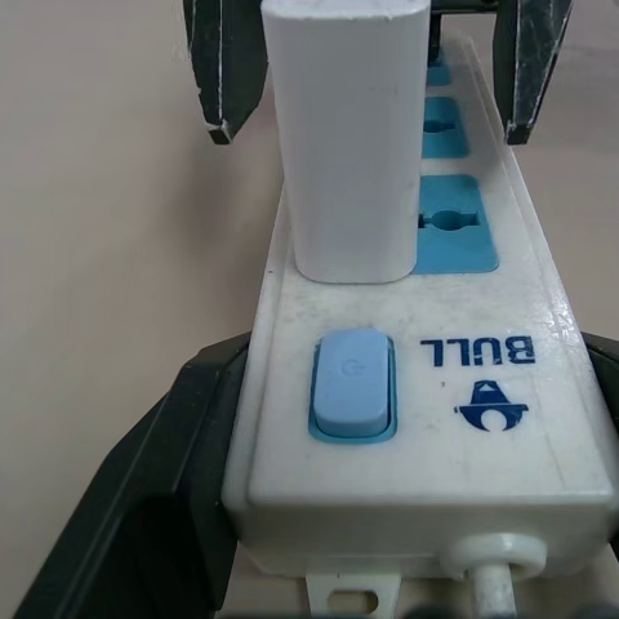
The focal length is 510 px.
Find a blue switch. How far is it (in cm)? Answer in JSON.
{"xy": [352, 384], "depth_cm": 7.5}
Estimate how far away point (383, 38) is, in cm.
6.5
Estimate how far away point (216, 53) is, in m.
0.095
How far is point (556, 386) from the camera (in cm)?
7.6
